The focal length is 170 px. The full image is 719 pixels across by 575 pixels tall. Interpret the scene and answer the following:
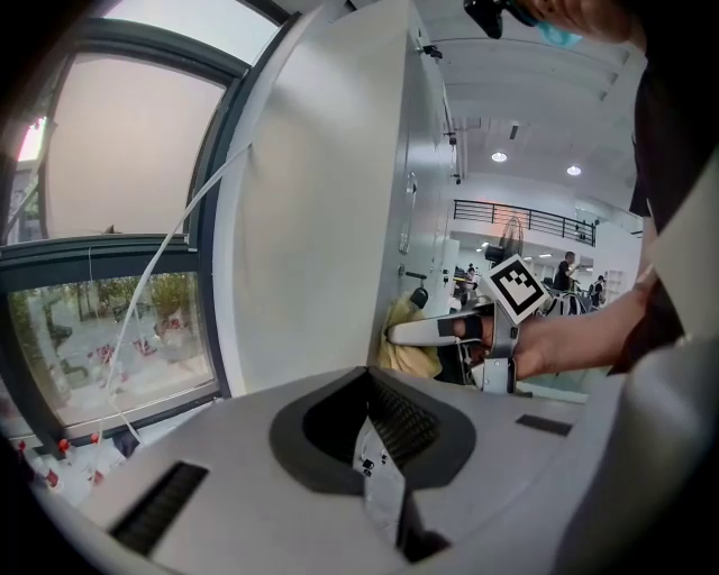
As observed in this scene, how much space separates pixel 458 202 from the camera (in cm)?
486.7

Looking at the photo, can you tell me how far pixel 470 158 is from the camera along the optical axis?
3920mm

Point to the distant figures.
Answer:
(567,271)

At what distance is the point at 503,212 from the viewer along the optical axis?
163.85 inches

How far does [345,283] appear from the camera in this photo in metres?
0.20

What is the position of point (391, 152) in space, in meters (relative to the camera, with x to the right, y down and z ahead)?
(0.031, -0.144, 0.153)

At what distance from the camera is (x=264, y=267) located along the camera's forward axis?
292mm

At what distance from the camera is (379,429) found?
0.292 feet

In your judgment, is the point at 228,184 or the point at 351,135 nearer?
the point at 351,135

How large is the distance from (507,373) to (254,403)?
8.92 inches

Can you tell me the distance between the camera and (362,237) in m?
0.18

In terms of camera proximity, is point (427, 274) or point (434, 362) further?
point (427, 274)

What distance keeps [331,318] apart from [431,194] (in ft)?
1.08

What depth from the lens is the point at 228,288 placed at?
0.42m

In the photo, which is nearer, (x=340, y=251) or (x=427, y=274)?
(x=340, y=251)

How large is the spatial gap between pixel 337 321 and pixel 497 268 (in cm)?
20.1

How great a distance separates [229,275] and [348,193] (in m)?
0.43

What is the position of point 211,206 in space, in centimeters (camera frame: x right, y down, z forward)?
(-54.8, -29.4, 46.3)
